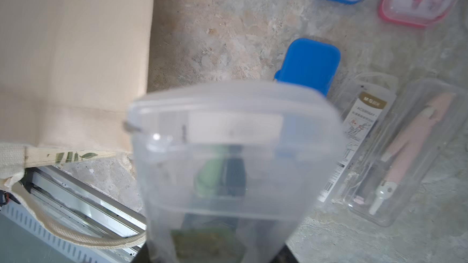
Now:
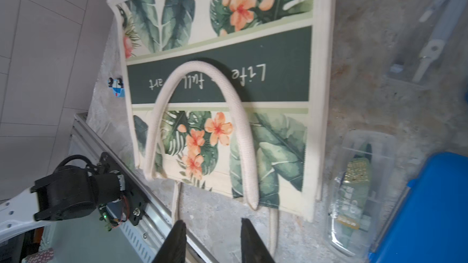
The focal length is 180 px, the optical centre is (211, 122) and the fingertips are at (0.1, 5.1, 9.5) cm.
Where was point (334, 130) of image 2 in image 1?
[219, 38]
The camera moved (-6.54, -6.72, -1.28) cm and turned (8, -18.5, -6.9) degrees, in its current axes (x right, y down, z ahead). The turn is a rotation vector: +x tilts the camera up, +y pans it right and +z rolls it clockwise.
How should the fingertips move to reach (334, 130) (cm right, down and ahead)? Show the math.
In image 1: (219, 38)
Lens distortion: small, but non-square pixels can throw off triangulation
Depth ≈ 22.5 cm
Right of the camera = (x − centre x) × depth ÷ focal length = (334 − 211) × 22.5 ÷ 180 = 15.4 cm
Down from the camera = (y − centre y) × depth ÷ focal length = (130 − 122) × 22.5 ÷ 180 = 1.0 cm
From the fingertips = (right, down, depth) − fingertips = (15.4, 1.0, 22.5) − (0.1, 5.1, 9.5) = (15.3, -4.1, 13.0) cm
Would the fingertips close on that exact spot? no
